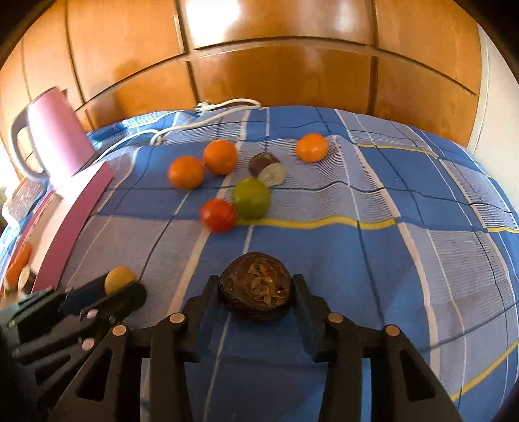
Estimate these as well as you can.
Before I do anything, I need to know how wide the dark brown wrinkled round fruit near (256,287) is.
(A) 0.9 inches
(B) 1.6 inches
(B)

The dark brown wrinkled round fruit near (256,287) is how far from the camera?
(A) 4.0 inches
(B) 1.9 inches
(C) 8.2 inches
(A)

